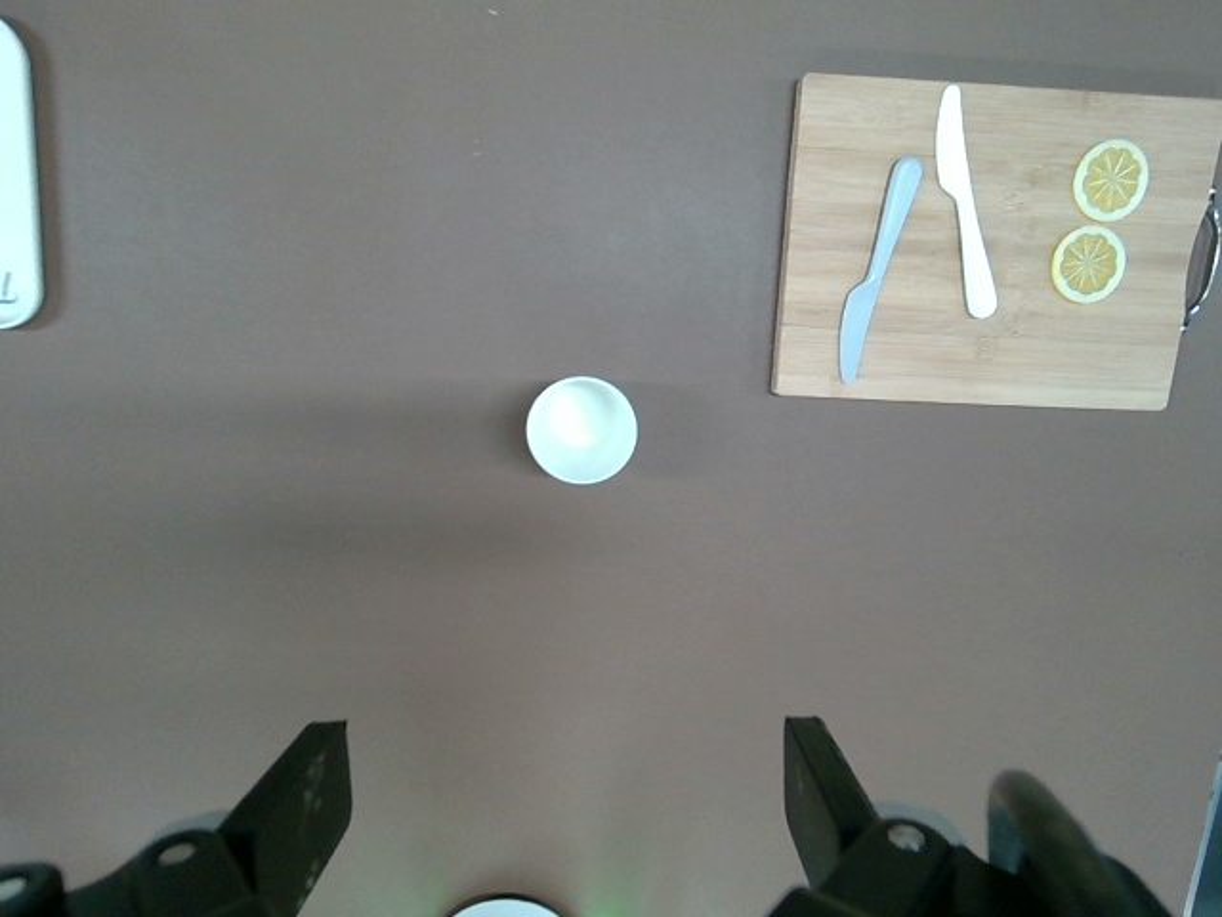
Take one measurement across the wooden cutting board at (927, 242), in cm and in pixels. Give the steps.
Physical size ≈ 32.7 cm
Edges: (785, 233), (1188, 259)
Size in the image = √((1188 − 785)² + (259 − 233)²) = 404 px
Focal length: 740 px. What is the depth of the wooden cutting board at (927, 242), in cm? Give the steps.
Distance from the camera = focal length × physical size / size in the image = 740 × 32.7 / 404 = 59.9 cm
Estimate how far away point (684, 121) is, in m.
0.555
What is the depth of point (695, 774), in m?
0.665
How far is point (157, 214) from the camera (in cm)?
54.9
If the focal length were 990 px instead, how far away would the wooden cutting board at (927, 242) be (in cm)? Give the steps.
Distance from the camera = focal length × physical size / size in the image = 990 × 32.7 / 404 = 80.1 cm
